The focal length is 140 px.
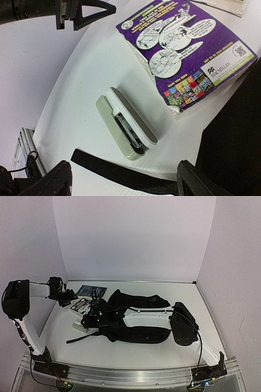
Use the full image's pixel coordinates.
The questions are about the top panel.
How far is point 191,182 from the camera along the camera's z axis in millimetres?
64

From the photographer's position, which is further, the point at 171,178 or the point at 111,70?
the point at 111,70

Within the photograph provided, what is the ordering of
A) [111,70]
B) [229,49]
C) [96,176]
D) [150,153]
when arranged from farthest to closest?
[111,70] > [96,176] > [150,153] > [229,49]

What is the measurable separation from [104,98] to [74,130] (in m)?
0.11

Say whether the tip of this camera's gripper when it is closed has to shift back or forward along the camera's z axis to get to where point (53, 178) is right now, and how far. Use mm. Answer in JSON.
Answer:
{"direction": "back", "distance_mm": 24}

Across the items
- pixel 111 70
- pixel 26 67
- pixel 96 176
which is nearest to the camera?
pixel 96 176

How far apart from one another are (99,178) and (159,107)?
0.483 feet

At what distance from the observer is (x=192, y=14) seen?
17.0 cm

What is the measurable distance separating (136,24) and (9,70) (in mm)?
325

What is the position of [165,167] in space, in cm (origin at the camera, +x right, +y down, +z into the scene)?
(4.7, 8.5, 15.5)

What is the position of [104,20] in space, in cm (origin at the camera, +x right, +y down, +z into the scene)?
(-5.8, -19.9, 32.0)

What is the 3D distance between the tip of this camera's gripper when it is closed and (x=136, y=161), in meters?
0.09

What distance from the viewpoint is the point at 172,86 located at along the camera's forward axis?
15.7 centimetres

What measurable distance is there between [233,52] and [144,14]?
16.5cm

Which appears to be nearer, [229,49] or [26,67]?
[229,49]

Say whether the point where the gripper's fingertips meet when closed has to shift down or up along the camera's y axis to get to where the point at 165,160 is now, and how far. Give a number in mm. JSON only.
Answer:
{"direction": "down", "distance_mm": 25}

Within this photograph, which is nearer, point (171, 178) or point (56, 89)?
point (171, 178)

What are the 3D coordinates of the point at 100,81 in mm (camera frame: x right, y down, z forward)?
(-50, -31, 257)

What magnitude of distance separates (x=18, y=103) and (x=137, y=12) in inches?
15.14

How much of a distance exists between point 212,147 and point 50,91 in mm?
417

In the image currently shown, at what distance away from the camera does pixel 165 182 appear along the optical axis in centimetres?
14.7

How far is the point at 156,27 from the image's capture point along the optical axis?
0.20 meters

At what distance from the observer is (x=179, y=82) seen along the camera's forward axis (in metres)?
0.15

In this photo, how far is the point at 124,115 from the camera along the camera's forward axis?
0.17 metres

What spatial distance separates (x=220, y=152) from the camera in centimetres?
12.2

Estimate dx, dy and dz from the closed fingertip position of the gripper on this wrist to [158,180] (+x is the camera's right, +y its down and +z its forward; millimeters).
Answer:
(36, 52, 59)

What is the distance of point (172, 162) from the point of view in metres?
0.15
